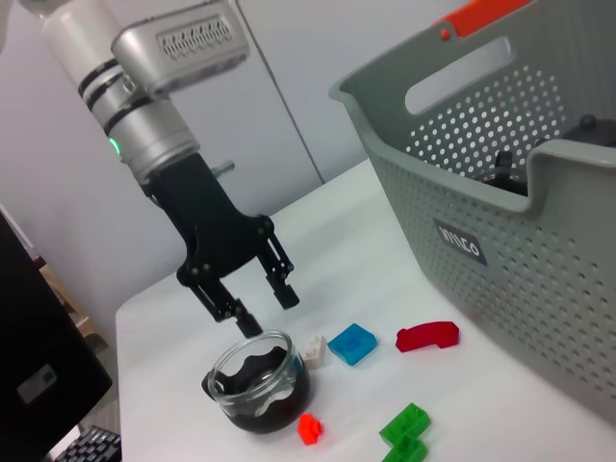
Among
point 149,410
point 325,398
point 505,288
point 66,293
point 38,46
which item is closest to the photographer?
point 505,288

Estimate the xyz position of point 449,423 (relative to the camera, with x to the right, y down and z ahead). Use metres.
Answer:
(0.092, 0.129, 0.397)

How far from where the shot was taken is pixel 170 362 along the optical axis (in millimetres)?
629

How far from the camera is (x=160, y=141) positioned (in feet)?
1.471

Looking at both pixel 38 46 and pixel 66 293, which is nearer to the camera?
pixel 38 46

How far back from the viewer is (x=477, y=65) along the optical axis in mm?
920

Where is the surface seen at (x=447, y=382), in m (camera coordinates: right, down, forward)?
(0.097, 0.109, 0.429)

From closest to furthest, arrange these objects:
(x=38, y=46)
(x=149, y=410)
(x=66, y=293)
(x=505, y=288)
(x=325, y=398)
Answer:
1. (x=505, y=288)
2. (x=325, y=398)
3. (x=149, y=410)
4. (x=38, y=46)
5. (x=66, y=293)

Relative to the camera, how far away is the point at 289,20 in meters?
0.808

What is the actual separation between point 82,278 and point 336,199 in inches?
14.71

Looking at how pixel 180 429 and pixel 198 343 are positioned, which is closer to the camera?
pixel 180 429

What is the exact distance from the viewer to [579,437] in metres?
0.347

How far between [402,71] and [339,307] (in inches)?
9.07

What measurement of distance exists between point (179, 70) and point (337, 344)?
0.258 meters

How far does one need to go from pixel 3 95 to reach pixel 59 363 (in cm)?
35.9

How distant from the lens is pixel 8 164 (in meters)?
0.752

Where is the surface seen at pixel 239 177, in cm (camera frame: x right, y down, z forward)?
(-11.1, -8.3, 86.1)

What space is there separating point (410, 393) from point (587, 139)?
0.280 meters

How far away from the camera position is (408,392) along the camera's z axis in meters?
0.438

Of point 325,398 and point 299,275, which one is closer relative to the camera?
point 325,398

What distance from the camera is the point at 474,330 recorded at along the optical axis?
46.3 centimetres

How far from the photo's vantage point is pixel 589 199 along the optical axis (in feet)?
0.770

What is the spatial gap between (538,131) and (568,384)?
0.298m
